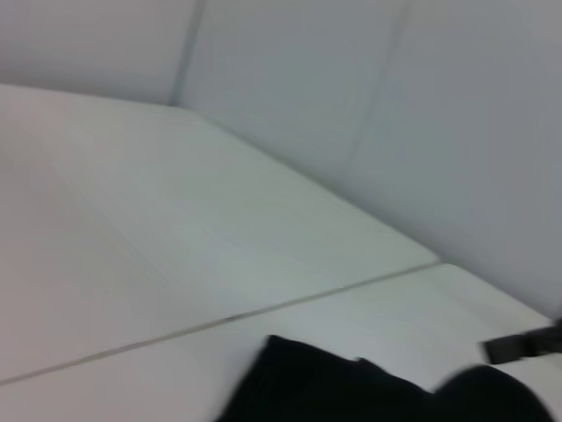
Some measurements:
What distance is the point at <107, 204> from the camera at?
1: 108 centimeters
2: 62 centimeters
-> 2
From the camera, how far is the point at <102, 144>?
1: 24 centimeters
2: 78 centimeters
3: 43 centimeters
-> 2
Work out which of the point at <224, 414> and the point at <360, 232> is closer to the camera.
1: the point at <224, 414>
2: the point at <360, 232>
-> 1
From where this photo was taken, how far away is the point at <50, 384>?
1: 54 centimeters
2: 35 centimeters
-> 2
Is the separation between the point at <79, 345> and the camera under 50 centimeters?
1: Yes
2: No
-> 1
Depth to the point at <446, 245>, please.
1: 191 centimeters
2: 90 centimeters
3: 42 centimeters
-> 2
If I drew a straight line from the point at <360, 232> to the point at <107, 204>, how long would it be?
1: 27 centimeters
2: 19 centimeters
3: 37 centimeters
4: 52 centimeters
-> 3
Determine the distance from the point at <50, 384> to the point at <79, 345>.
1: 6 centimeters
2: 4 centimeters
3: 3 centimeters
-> 2
